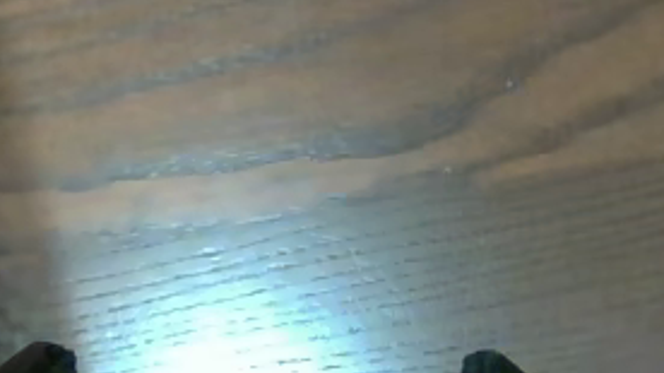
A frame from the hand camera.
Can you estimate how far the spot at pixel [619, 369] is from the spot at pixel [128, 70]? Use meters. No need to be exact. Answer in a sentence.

The distance separating the spot at pixel [128, 70] and the spot at pixel [619, 369] is roughly 0.17 m.

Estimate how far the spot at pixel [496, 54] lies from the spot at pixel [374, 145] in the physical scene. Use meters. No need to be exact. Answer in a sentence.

As the crow flies, the spot at pixel [374, 145] to the spot at pixel [496, 54] is 0.04 m.

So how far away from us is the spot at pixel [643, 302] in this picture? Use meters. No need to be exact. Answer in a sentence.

From the lens, the spot at pixel [643, 302] is about 0.24 m away.

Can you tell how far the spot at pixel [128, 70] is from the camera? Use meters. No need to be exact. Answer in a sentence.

From the lens, the spot at pixel [128, 70] is about 0.23 m away.

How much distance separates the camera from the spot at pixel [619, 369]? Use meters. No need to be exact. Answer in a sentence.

The spot at pixel [619, 369] is at a depth of 0.24 m.

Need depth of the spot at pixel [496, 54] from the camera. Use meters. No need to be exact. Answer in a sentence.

The z-distance from the camera to the spot at pixel [496, 54] is 0.22 m.

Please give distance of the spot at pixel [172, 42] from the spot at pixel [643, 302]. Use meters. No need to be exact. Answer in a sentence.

The distance separating the spot at pixel [172, 42] and the spot at pixel [643, 302] is roughly 0.16 m.

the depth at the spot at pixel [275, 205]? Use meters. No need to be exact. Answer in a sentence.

In this image, the depth of the spot at pixel [275, 205] is roughly 0.24 m.

